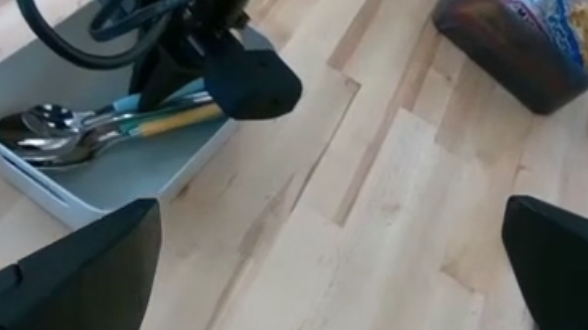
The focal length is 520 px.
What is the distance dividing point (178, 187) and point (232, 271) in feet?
0.250

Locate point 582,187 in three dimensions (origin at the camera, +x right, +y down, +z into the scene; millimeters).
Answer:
(296, 23, 540)

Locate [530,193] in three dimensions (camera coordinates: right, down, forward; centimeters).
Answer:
(23.2, 2.8, 51.7)

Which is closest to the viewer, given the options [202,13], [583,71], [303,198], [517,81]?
[202,13]

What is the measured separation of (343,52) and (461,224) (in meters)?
0.209

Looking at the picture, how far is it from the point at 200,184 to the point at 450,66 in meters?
0.319

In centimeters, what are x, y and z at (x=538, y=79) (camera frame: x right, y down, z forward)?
(26.0, -9.1, 55.0)

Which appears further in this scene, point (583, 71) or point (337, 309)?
point (583, 71)

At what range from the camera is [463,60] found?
588 millimetres

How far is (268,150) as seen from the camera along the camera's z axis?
0.457m

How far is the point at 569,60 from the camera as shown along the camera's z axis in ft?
1.694

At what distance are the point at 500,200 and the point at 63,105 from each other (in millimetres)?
399

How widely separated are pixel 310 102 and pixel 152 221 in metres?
0.403

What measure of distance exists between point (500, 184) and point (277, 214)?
9.05 inches

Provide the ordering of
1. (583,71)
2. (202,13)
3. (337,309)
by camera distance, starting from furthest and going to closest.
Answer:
(583,71), (337,309), (202,13)

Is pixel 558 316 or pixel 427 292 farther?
pixel 427 292

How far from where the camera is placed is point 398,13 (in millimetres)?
598

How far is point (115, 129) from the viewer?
0.398 meters

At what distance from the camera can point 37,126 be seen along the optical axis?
0.378 meters

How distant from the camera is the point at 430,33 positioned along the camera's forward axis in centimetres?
59.8

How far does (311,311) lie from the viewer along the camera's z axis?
399mm

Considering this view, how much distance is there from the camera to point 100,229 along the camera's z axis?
0.294ft

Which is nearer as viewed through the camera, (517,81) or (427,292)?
(427,292)
